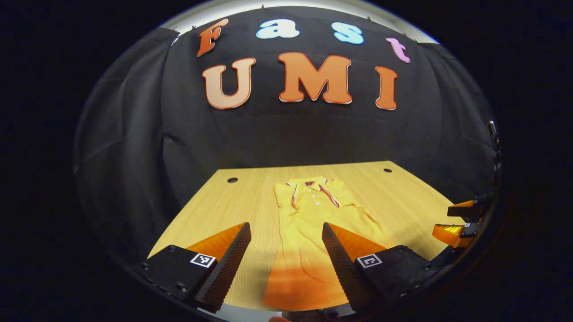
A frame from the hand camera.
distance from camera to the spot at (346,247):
9 centimetres.
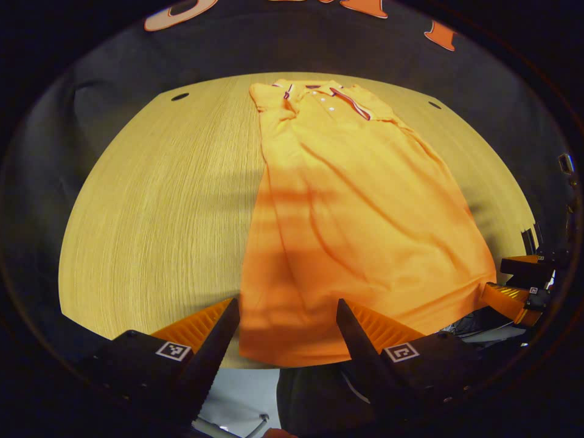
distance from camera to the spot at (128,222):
20 centimetres.
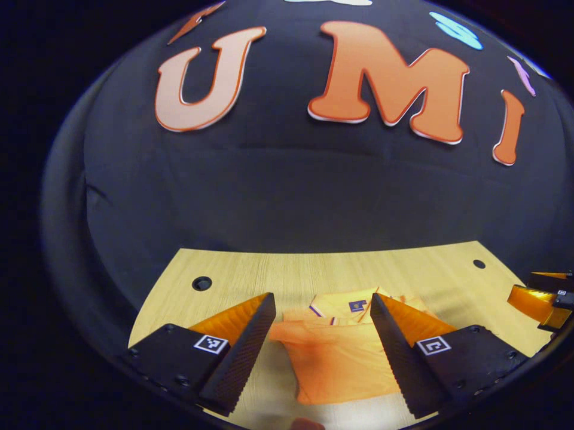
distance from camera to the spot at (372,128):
32 centimetres.
